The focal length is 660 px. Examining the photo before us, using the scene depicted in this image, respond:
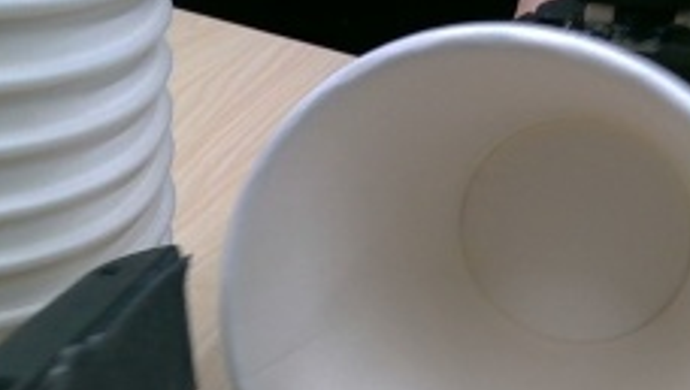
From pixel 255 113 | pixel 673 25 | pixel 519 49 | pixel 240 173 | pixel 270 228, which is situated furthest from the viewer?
pixel 255 113

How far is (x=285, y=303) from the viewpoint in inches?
4.36

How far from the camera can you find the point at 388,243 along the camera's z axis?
12.4 cm

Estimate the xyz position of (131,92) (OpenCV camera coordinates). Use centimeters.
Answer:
(-4.1, -2.0, 13.4)

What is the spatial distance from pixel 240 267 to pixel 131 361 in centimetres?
2.7

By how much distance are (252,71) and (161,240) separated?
36.1cm

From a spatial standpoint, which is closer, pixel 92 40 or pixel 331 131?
pixel 331 131

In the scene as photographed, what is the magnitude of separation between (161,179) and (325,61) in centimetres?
40.0

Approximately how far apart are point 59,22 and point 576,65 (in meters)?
0.083

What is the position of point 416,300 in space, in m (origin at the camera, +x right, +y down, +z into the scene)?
(0.014, 0.021, 0.129)

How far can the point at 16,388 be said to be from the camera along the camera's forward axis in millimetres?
64

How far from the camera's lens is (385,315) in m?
0.124

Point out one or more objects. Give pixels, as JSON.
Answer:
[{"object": "empty cup", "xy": [522, 309]}]

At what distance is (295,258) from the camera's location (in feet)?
0.359

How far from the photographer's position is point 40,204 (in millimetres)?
122

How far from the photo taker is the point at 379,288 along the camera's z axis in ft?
0.407

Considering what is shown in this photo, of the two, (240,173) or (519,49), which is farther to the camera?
(240,173)

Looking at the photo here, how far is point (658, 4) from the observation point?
0.181m
